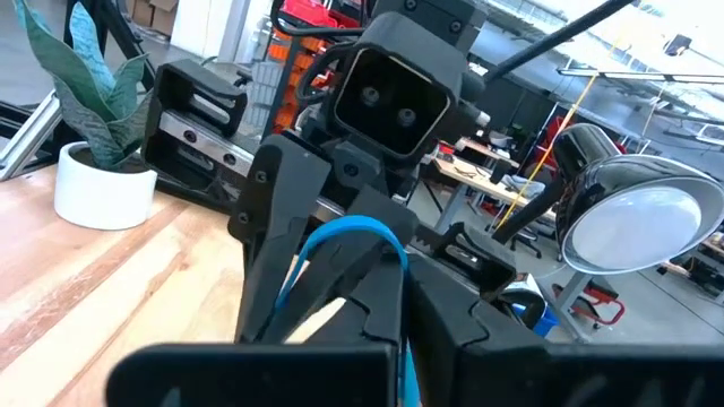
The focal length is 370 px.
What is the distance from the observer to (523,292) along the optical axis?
636 millimetres

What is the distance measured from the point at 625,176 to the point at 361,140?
252 mm

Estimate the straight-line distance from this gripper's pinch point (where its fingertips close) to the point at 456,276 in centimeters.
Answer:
8.7

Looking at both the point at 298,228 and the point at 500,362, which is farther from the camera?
the point at 298,228

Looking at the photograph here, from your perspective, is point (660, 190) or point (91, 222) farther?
point (91, 222)

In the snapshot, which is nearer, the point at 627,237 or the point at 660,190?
the point at 660,190

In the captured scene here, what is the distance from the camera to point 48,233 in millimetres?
385

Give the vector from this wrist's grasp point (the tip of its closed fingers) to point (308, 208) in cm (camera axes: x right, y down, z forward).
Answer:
(-3.3, -1.7, 3.7)

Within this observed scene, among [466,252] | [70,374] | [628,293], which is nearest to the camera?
[466,252]

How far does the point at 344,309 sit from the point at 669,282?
647.9 centimetres

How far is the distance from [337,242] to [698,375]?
0.11 meters

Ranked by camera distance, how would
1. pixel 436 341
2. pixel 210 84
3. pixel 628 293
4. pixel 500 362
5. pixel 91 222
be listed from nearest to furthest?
1. pixel 500 362
2. pixel 436 341
3. pixel 210 84
4. pixel 91 222
5. pixel 628 293

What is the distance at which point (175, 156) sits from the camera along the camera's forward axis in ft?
0.61

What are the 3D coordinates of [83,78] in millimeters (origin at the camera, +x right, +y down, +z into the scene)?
(-272, -124, 350)

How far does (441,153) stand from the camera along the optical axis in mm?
2444

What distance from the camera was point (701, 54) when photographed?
12.687 feet

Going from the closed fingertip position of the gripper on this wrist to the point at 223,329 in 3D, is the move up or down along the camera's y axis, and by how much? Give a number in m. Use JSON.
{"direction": "down", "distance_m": 0.105}

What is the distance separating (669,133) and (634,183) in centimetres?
567.3

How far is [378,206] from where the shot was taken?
0.506ft

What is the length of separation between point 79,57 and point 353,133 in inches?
12.75

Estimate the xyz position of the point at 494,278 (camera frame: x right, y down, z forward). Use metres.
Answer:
(0.067, 0.037, 0.187)

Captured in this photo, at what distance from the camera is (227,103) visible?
0.562 ft

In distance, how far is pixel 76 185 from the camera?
1.311 feet

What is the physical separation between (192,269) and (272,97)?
238.8cm

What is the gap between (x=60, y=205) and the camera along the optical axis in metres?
0.41

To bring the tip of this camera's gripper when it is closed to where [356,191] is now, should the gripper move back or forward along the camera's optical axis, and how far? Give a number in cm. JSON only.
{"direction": "forward", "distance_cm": 6.8}

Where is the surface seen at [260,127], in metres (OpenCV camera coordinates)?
(-0.749, -0.574, 2.653)
